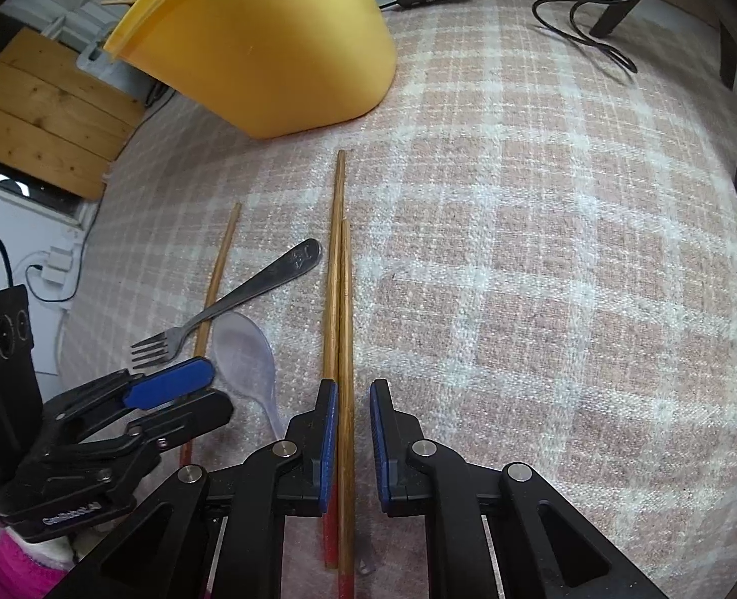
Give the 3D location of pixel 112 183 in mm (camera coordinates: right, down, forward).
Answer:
(-463, -218, 394)

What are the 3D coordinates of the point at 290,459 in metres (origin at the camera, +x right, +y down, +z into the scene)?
(-0.020, 0.042, 0.072)

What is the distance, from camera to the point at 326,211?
16.0 cm

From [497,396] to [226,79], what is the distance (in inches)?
8.04

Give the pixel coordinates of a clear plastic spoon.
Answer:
[249, 357]

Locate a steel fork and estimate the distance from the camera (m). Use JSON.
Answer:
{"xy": [239, 301], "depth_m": 0.171}

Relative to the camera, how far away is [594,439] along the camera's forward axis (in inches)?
3.43

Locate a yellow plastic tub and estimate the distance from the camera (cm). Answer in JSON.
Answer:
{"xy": [279, 59], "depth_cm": 11.5}

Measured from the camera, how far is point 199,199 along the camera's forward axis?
220 mm

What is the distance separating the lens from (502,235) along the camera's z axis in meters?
0.121

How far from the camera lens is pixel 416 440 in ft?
0.276

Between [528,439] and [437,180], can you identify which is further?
[437,180]

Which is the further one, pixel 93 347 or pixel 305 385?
pixel 93 347

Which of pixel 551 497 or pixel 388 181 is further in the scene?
pixel 388 181

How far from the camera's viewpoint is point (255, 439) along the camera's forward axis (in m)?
0.148

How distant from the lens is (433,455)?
0.247ft

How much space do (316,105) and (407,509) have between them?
0.632 feet

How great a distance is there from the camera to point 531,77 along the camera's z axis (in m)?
0.127

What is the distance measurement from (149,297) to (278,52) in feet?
0.732

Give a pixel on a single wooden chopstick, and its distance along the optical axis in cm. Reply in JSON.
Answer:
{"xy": [216, 281], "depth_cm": 18.4}

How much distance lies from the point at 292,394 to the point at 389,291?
69mm
